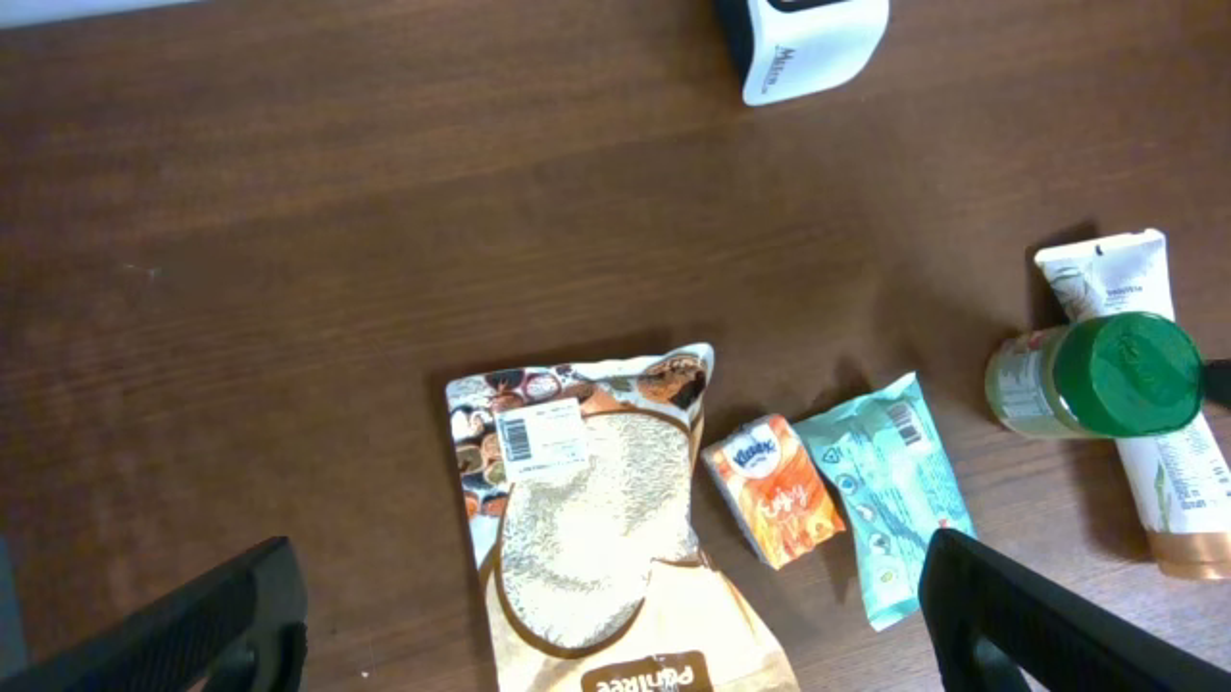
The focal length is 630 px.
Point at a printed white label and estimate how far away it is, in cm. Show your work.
Position in the image: (541, 431)
Endpoints: (500, 448), (585, 431)
Span in pixels = sqrt((585 - 500)^2 + (448 - 431)^2) = 87 px
Physical span ≈ 5.0 cm
Depth = focal length * physical span / span in pixels = 630 * 5.0 / 87 = 36.2 cm
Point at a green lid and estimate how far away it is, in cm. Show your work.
Position in the image: (1126, 371)
Endpoints: (1129, 314), (1129, 435)
Span in pixels = 435 - 314 = 121 px
Physical span ≈ 6.4 cm
Depth = focal length * physical span / span in pixels = 630 * 6.4 / 121 = 33.3 cm
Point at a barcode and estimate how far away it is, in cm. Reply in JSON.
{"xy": [899, 412], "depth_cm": 36.1}
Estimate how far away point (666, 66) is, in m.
0.419
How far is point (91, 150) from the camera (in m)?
0.371
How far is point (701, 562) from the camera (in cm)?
33.3
